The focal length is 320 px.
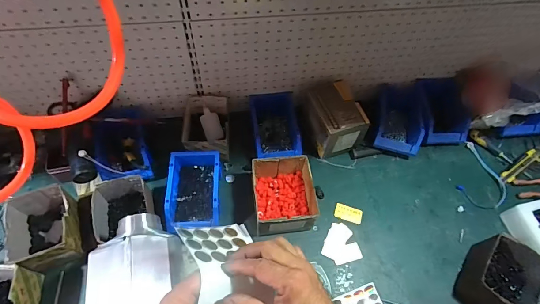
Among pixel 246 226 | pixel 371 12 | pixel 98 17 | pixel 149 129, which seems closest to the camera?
pixel 98 17

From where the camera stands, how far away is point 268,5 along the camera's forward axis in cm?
62.8

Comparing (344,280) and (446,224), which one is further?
(446,224)

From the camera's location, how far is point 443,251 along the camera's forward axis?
74.5 centimetres

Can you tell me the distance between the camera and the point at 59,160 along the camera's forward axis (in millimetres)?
728

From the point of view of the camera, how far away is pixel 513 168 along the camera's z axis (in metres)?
0.846

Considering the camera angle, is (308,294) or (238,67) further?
(238,67)

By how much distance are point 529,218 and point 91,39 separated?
103.0 cm

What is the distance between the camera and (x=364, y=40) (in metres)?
0.743

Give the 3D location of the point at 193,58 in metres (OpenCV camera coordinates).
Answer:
(-0.174, -0.211, 0.718)

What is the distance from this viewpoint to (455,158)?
0.875 m

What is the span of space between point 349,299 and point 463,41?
0.674 meters

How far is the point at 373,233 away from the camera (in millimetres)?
761

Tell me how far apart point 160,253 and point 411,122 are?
2.337 ft

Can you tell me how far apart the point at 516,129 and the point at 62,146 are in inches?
46.01

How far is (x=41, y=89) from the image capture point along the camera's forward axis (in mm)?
739

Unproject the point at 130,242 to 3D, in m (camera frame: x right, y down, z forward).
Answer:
(-0.229, 0.148, 0.519)

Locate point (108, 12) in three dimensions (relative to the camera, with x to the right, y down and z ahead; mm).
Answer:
(-142, -123, 278)

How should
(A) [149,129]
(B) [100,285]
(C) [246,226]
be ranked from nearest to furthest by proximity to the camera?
(B) [100,285]
(C) [246,226]
(A) [149,129]

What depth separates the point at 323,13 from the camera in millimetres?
666

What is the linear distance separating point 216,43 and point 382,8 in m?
0.364

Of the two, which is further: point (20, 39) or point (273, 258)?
point (20, 39)

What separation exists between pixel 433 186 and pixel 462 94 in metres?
0.283
